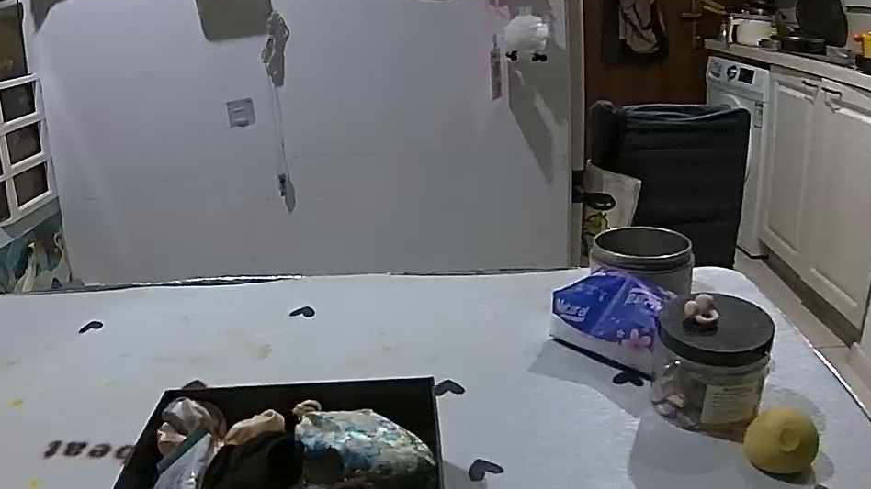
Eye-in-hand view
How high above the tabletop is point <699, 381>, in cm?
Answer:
4.6 centimeters
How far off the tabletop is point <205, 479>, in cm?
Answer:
7.3 centimeters
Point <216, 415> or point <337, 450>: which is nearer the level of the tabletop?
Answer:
Point <216, 415>
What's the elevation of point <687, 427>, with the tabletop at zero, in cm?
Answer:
0.0 centimeters
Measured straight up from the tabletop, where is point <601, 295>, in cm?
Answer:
5.7 centimeters
